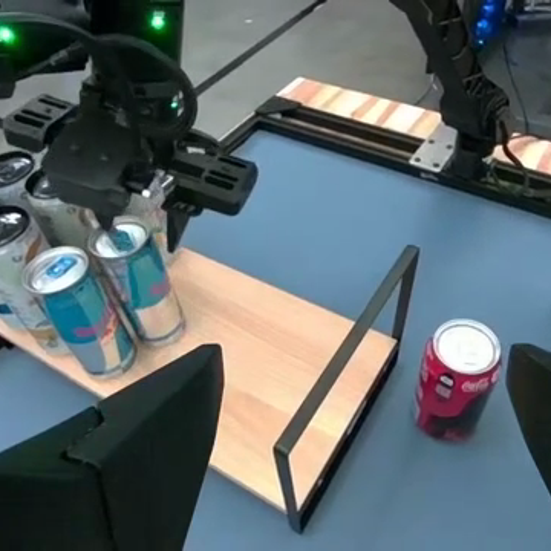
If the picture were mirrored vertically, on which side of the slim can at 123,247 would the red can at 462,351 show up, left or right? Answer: right
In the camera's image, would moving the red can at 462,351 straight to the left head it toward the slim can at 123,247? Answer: yes
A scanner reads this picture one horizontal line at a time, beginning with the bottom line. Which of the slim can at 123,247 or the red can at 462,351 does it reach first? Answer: the red can
